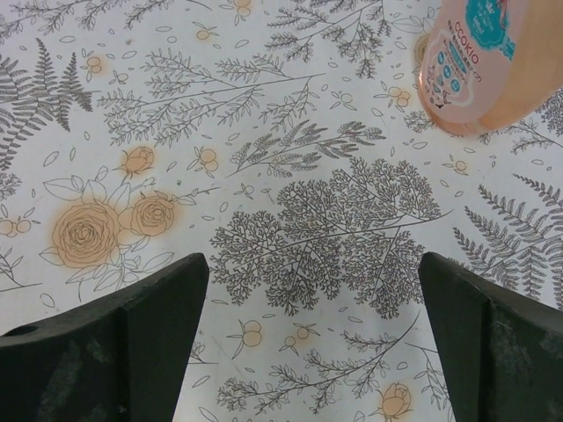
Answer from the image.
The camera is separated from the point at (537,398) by 3 inches.
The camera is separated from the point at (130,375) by 4 inches.
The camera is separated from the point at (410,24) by 11 inches.
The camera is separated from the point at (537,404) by 3 inches.
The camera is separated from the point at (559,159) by 10 inches.
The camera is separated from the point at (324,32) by 11 inches.
